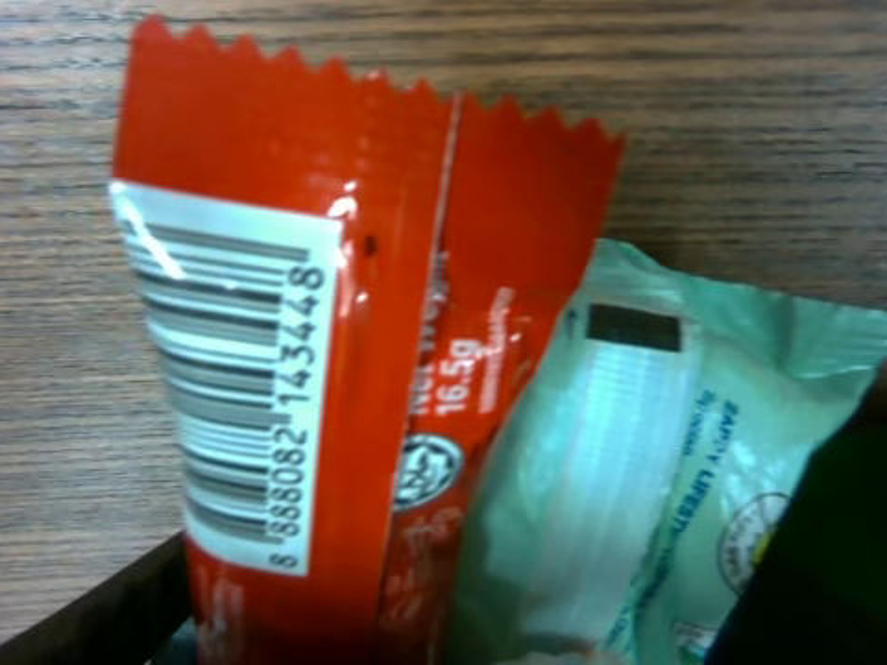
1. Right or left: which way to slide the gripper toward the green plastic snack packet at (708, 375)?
I'm going with right.
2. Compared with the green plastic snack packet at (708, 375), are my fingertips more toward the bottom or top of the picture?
The fingertips are closer to the bottom edge than the green plastic snack packet at (708, 375).
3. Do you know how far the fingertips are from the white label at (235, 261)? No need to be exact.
Approximately 7 cm.
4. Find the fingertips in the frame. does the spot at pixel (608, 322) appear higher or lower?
The spot at pixel (608, 322) is higher in the frame.
